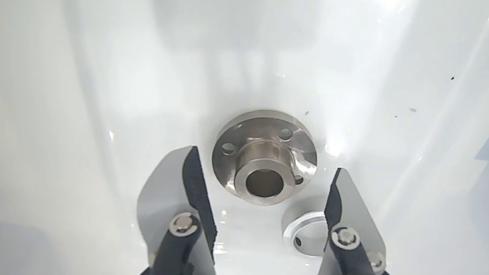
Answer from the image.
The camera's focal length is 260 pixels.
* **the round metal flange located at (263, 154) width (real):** 52 millimetres.
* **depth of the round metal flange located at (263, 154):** 121 millimetres.
